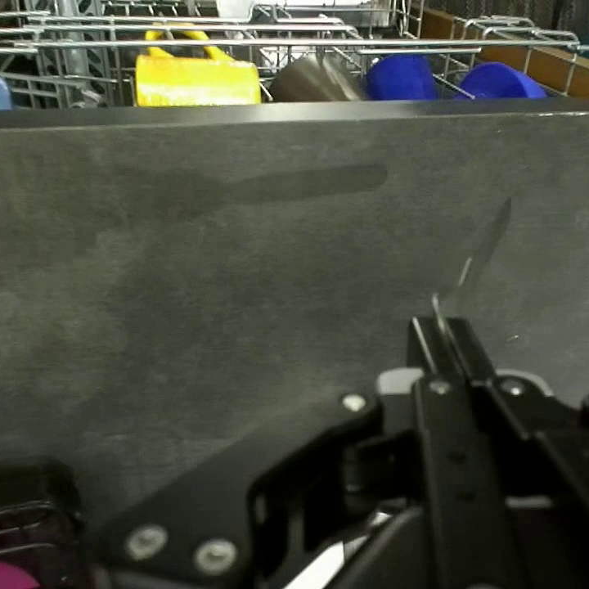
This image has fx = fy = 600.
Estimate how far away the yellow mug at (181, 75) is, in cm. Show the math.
True size ≈ 9.6 cm
Edge pixels: (135, 76), (257, 75)
Apparent size = sqrt((257 - 135)^2 + (76 - 75)^2) = 122 px
Distance from the camera = focal length * true size / apparent size = 600 * 9.6 / 122 = 47.2 cm
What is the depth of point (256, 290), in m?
0.402
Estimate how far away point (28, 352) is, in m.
0.376
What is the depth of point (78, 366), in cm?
39.2
